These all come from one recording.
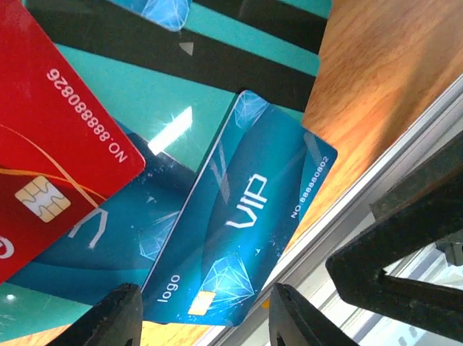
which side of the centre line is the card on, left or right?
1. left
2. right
1

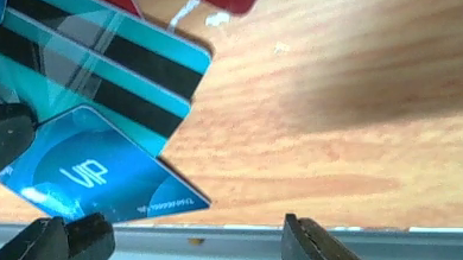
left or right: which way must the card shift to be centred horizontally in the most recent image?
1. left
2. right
2

